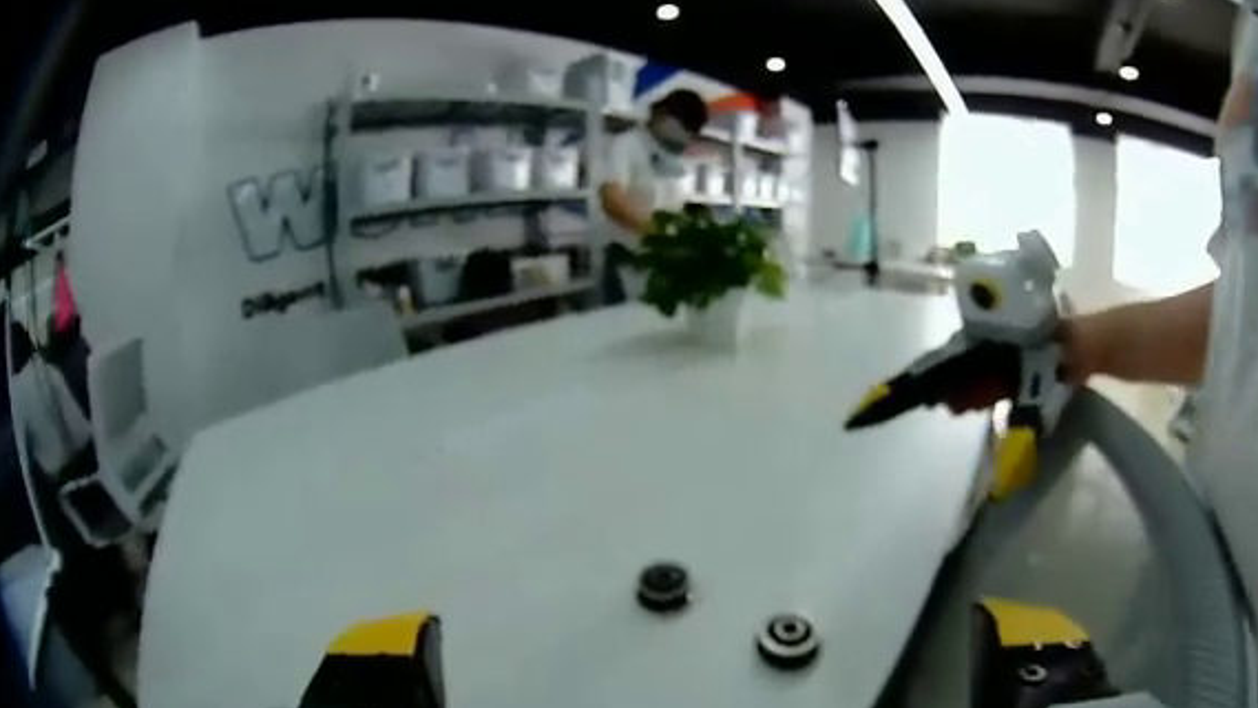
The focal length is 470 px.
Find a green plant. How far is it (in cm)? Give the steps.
Position in the image: (695, 257)
Edges: (638, 268), (767, 247)
Size in the image = √((767 − 638)² + (268 − 247)²) = 131 px
True size ≈ 27.7 cm
Depth = focal length × true size ÷ size in the image = 470 × 27.7 ÷ 131 = 99.4 cm
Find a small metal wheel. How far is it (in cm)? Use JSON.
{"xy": [788, 644], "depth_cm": 27.2}
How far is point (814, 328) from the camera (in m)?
1.18
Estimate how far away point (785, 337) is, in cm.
109.0
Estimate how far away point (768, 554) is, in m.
0.39
